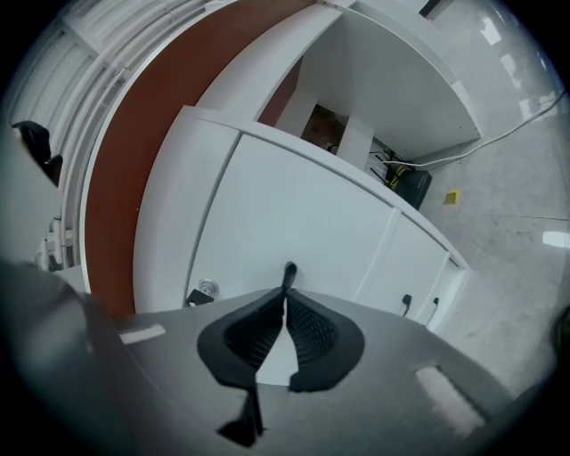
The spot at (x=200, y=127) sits 9.6 centimetres from the camera.
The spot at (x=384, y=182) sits 62.7 centimetres from the camera.
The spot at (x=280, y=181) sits 10.3 centimetres from the camera.
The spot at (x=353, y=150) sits 51.8 centimetres from the camera.
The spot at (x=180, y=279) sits 10.3 centimetres from the camera.
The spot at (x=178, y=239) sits 10.1 centimetres from the camera.
